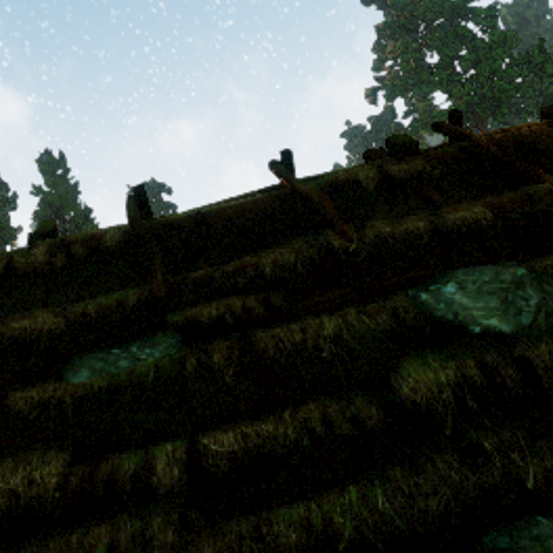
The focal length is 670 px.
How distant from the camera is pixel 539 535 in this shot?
3676 mm

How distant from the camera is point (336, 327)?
16.9 ft

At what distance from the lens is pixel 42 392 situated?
484 centimetres

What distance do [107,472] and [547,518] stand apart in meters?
2.37

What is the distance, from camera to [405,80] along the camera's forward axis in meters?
77.0

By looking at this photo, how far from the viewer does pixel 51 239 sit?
6.77 metres

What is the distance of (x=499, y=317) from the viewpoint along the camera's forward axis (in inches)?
192

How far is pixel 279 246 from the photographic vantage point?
6422 mm

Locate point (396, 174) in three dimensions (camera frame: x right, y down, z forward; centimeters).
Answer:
(120, -109, 720)

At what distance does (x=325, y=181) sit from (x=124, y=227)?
85.9 inches

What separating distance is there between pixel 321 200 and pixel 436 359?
2376 mm

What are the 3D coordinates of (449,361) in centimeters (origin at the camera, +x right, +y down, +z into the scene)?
(107, 51, 471)

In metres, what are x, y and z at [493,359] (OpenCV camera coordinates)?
(1.32, 0.48, 4.68)

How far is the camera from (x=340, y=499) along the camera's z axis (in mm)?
3901

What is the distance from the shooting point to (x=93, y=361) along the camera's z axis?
514cm
